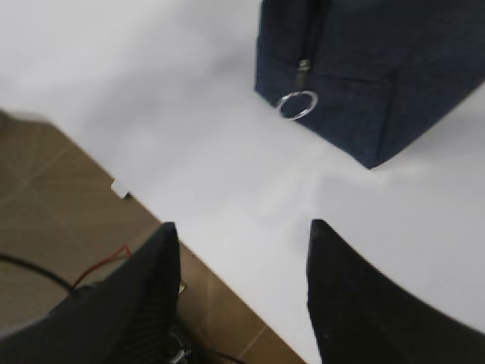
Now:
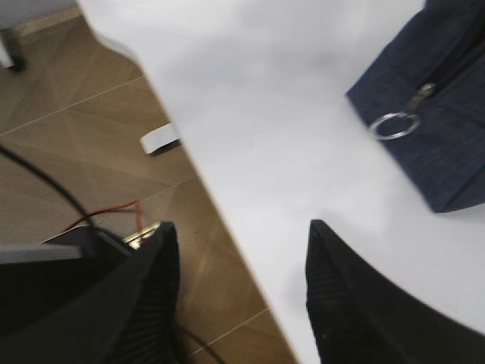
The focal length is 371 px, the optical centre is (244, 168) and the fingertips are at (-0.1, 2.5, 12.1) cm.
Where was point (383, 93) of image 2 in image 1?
[276, 79]
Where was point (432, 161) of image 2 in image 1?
[344, 125]
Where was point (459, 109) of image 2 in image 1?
[337, 75]
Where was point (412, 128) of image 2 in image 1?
[315, 102]
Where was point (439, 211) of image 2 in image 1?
[372, 166]
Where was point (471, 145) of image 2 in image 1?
[365, 100]
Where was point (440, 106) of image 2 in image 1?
[322, 76]
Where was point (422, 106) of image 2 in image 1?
[308, 81]
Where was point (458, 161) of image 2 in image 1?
[363, 117]
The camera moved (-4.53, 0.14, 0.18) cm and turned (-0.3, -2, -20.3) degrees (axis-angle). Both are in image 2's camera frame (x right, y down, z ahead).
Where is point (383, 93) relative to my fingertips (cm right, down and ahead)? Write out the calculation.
In image 1: (276, 79)
Lens distortion: small
Without the rotation = (276, 79) rotated by (0.3, 2, 20.3) degrees = (318, 96)
Shift in x = 318 - 383 = -65 px
Pixels from centre = 318 - 244 = 74 px
Depth = (focal length × move right - pixels from centre × move ahead) / shift = (371 × (-4.53) - 74 × 0.18) / (-65) = (-1680.63 - 13.32) / (-65) = -1693.95 / (-65) = 26.1 cm
Right of the camera = (x - centre x) × depth / focal length = (383 - 244) × 26.1 / 371 = 9.8 cm
Down from the camera = (y - centre y) × depth / focal length = (93 - 168) × 26.1 / 371 = -5.3 cm
Offset = (right, down, depth) - fingertips = (9.8, -5.3, 26.1) - (-0.1, 2.5, 12.1) = (9.9, -7.8, 14.0) cm
Between the fingers? no
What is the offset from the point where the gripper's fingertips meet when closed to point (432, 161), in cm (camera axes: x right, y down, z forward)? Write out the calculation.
In image 1: (344, 125)
Lens distortion: small
Without the rotation = (344, 125) rotated by (0.3, 2, 20.3) degrees = (367, 163)
Shift in x = 367 - 432 = -65 px
Pixels from centre = 367 - 244 = 123 px
Depth = (focal length × move right - pixels from centre × move ahead) / shift = (371 × (-4.53) - 123 × 0.18) / (-65) = (-1680.63 - 22.14) / (-65) = -1702.77 / (-65) = 26.2 cm
Right of the camera = (x - centre x) × depth / focal length = (432 - 244) × 26.2 / 371 = 13.3 cm
Down from the camera = (y - centre y) × depth / focal length = (161 - 168) × 26.2 / 371 = -0.5 cm
Offset = (right, down, depth) - fingertips = (13.3, -0.5, 26.2) - (-0.1, 2.5, 12.1) = (13.4, -3.0, 14.1) cm
Between the fingers? no
